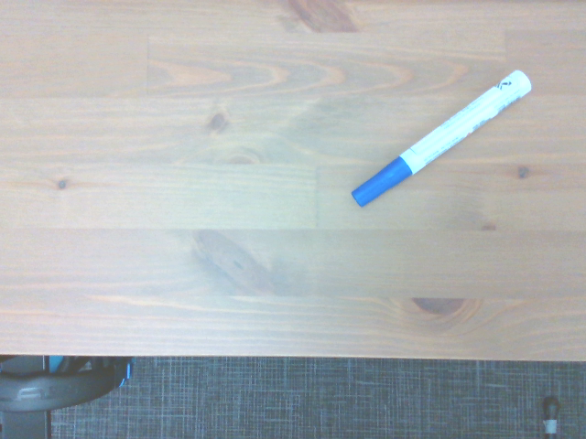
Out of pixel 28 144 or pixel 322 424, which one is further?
pixel 322 424

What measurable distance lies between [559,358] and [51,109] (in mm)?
380

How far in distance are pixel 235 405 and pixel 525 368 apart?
0.551 m

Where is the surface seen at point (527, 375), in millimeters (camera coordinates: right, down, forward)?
(439, 303, 1054)

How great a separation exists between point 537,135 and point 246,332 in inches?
9.23

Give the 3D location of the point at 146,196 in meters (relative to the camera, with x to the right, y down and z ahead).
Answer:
(-0.101, -0.013, 0.381)

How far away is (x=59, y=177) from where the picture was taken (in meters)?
0.384

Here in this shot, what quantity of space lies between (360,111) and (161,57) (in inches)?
5.60

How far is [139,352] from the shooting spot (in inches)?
14.78

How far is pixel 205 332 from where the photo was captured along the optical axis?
0.375 meters

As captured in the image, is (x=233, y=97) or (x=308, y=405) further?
(x=308, y=405)

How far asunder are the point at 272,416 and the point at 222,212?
2.569 ft

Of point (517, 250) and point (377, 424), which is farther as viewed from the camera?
point (377, 424)

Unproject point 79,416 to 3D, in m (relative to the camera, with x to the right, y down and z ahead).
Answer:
(-0.412, 0.388, 1.075)

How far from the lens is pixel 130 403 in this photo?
107.2 centimetres

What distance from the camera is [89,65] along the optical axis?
388 mm

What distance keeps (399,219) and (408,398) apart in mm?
777

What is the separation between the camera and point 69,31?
389mm

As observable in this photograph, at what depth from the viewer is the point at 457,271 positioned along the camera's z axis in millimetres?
371

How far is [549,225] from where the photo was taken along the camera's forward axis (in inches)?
14.58

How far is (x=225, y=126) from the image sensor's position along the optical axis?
38.2 centimetres
